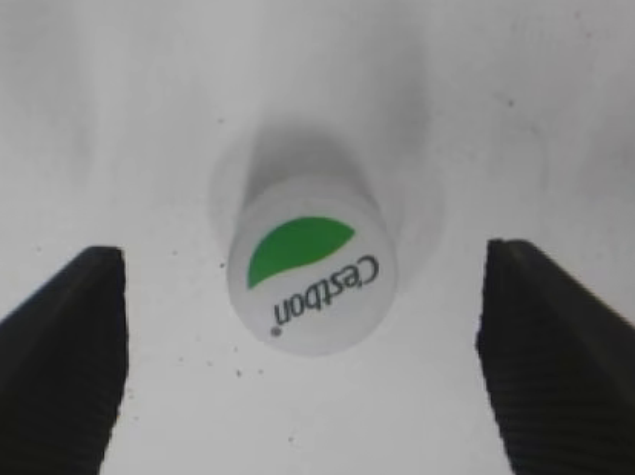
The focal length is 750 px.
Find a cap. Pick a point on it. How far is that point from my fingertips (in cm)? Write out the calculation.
Where the fingertips would meet: at (309, 299), depth ≈ 12.1 cm
Cap: at (310, 276), depth ≈ 13.0 cm
Forward = object depth - fingertip depth = 13.0 - 12.1 = 0.9 cm
Right of the fingertips ≈ 0.0 cm
Down from the fingertips ≈ -0.2 cm
Straight-line distance = sqrt(forward^2 + right^2 + down^2) = sqrt(0.9^2 + 0.0^2 + (-0.2)^2) = 0.9 cm
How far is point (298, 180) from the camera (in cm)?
13.6
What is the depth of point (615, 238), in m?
0.141
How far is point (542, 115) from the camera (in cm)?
13.5
